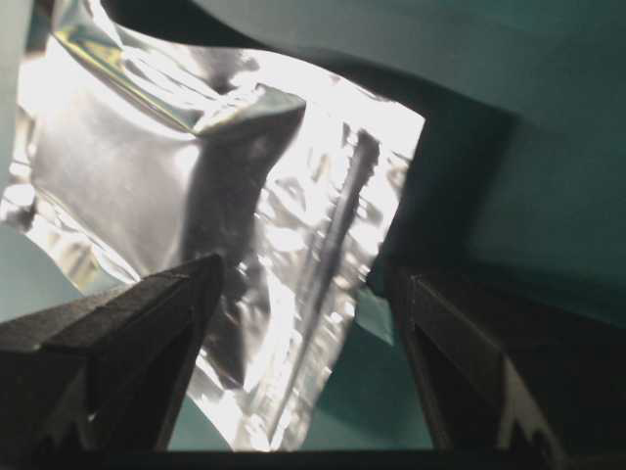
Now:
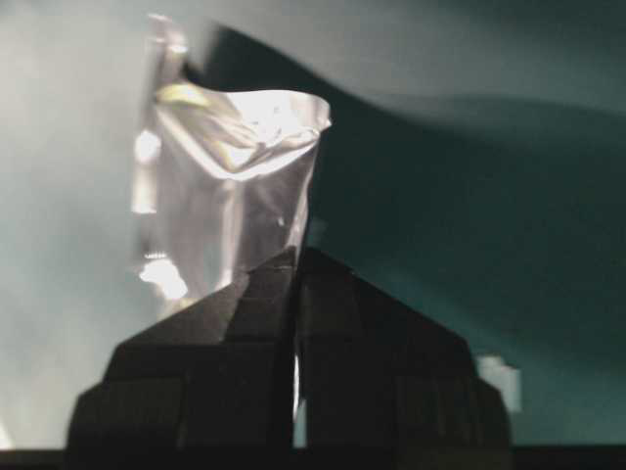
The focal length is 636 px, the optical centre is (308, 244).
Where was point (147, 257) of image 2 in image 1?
[29, 221]
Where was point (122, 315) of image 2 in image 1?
[15, 286]
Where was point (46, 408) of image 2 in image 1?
out of view
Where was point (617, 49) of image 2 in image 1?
out of view
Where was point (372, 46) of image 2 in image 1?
out of view
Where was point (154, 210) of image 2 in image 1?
[30, 169]
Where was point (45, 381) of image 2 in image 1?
out of view
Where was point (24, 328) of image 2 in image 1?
out of view
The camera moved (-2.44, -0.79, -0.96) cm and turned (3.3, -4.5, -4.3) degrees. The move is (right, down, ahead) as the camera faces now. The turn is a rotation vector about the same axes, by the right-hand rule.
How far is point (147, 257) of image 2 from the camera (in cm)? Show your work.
In image 1: (29, 221)
Lens distortion: small
Corrected for the turn = (29, 221) rotated by (-3.3, 4.5, 4.3) degrees = (88, 239)
Parallax in x = 88 − 147 = -59 px
Pixels from centre = 88 − 308 = -220 px
Depth = (focal length × move right − pixels from centre × move ahead) ÷ parallax = (636 × (-2.44) − (-220) × (-0.96)) ÷ (-59) = (-1551.84 − 211.2) ÷ (-59) = -1763.04 ÷ (-59) = 29.9 cm
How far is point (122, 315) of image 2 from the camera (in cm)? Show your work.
In image 1: (15, 286)
Lens distortion: small
Corrected for the turn = (15, 286) rotated by (-3.3, 4.5, 4.3) degrees = (69, 301)
Parallax in x = 69 − 122 = -53 px
Pixels from centre = 69 − 308 = -239 px
Depth = (focal length × move right − pixels from centre × move ahead) ÷ parallax = (636 × (-2.44) − (-239) × (-0.96)) ÷ (-53) = (-1551.84 − 229.44) ÷ (-53) = -1781.28 ÷ (-53) = 33.6 cm
